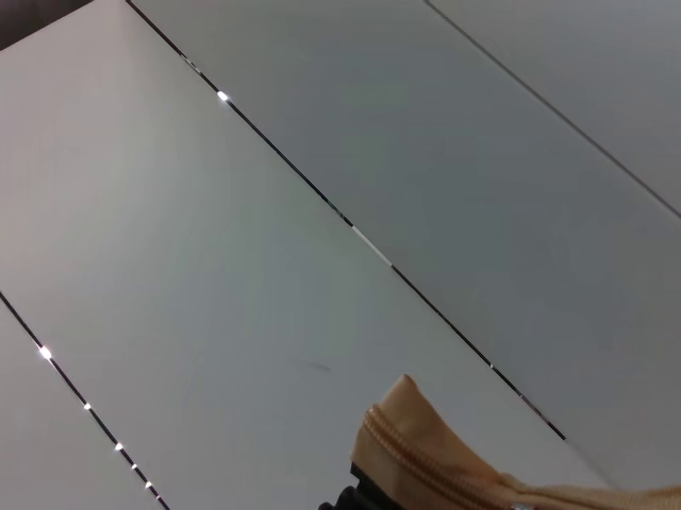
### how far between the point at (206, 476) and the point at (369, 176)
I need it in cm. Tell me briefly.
Approximately 39.6 cm.

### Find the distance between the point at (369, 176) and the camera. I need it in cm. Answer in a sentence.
The camera is 78.2 cm from the point at (369, 176).

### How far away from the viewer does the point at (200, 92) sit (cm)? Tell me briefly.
94.6 cm, roughly.

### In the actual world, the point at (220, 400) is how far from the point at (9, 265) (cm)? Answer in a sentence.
It comes to 32.1 cm.

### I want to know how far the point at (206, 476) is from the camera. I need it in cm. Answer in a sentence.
The point at (206, 476) sits about 73.6 cm away.

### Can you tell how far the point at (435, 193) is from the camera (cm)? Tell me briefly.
Roughly 70.9 cm from the viewpoint.

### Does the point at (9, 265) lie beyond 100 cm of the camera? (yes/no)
No

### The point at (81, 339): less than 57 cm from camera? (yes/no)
No

